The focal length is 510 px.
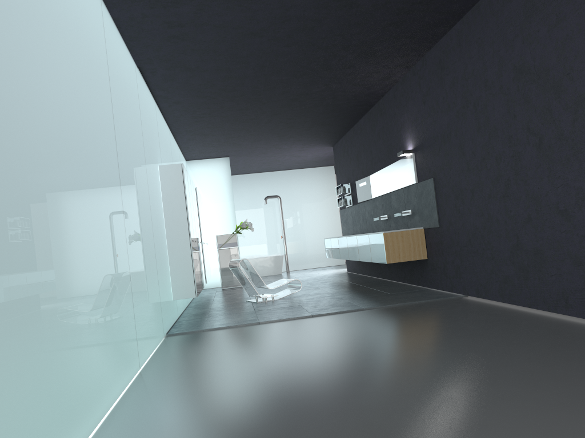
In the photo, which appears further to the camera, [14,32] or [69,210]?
[69,210]

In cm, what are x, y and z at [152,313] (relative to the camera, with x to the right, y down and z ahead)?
(-169, 101, 612)

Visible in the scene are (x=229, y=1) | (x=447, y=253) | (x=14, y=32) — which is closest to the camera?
(x=14, y=32)

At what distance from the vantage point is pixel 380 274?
11.7 meters

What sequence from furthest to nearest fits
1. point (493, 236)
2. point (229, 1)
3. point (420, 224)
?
1. point (420, 224)
2. point (493, 236)
3. point (229, 1)

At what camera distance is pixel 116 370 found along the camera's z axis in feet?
13.5

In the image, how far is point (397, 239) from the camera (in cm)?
874

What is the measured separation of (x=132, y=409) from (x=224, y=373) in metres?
0.97

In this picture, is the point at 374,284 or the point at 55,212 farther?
the point at 374,284

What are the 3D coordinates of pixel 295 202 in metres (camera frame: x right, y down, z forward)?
(0.12, -1.04, 18.94)

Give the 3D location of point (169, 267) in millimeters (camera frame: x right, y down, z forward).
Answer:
(-1992, 614, 8232)

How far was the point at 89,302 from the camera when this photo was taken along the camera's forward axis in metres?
3.58

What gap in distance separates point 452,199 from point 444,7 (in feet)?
8.84

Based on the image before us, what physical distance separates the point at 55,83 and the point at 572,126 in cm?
451

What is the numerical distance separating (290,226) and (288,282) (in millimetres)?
9041

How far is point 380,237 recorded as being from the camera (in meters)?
8.92

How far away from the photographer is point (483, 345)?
176 inches

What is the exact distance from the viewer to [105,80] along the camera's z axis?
193 inches

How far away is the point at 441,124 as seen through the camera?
7.68m

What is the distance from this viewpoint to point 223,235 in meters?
14.0

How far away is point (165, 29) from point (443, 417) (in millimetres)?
5265

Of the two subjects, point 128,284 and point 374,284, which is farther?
point 374,284

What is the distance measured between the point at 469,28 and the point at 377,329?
405 cm
